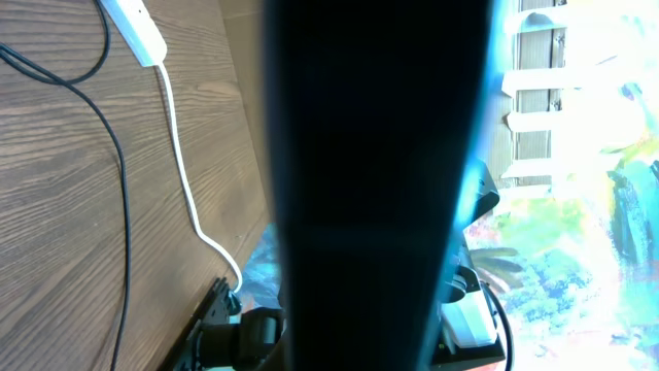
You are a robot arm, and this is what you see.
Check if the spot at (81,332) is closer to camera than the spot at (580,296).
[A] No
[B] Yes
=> B
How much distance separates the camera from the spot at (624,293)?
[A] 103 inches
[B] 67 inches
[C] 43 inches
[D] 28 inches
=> C
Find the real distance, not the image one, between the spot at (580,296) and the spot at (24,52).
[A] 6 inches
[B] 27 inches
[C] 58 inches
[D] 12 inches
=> C
